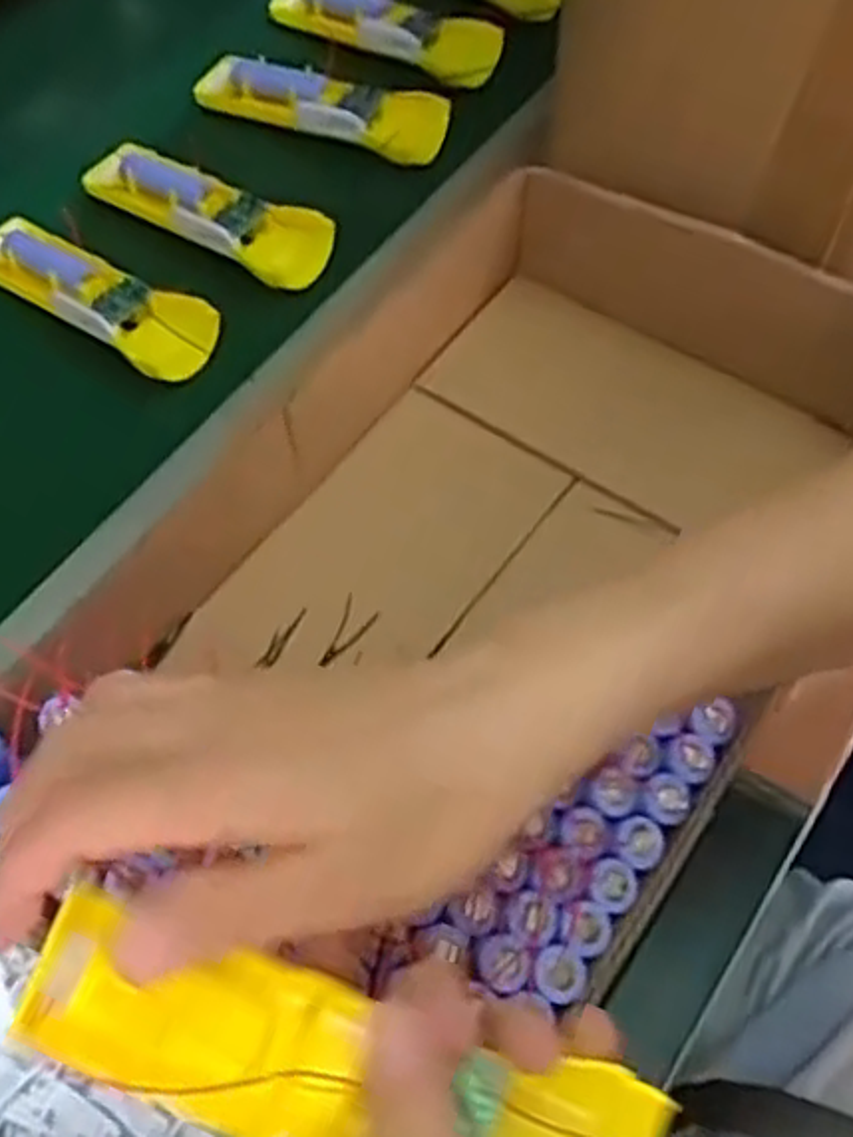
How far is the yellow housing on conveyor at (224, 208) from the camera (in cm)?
68.0
